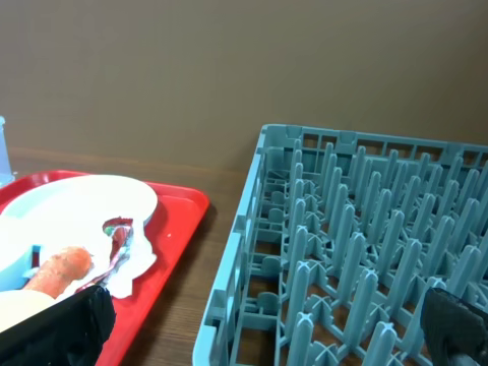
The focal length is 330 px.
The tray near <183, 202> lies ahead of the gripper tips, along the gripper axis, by 37.3 centimeters.
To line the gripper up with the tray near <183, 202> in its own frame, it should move 12.7 centimeters to the left and 16.7 centimeters down.
